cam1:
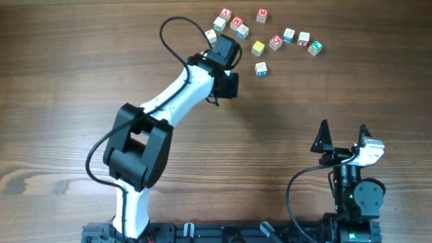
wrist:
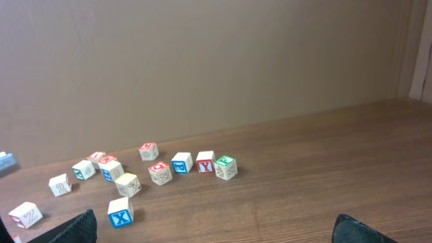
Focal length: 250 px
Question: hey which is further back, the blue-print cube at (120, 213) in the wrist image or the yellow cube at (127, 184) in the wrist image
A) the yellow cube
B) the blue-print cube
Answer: A

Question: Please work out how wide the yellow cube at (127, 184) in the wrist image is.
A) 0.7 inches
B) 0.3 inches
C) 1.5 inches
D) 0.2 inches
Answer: C

